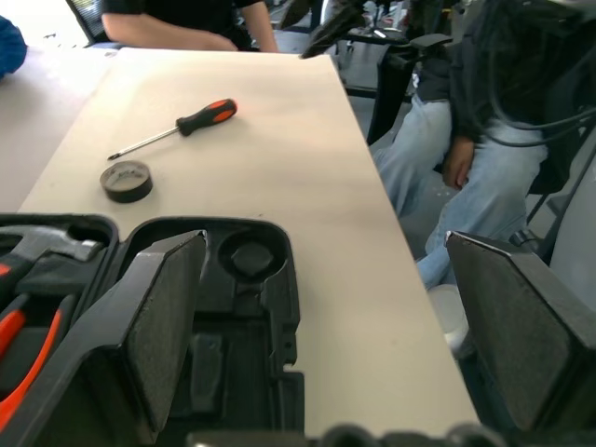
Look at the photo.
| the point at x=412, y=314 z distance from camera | 30.1 centimetres |
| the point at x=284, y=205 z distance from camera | 38.3 centimetres |
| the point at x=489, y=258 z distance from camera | 8.3 centimetres |
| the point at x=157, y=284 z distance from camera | 7.1 centimetres |
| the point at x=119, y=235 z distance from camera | 31.1 centimetres |
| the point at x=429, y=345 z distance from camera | 28.2 centimetres |
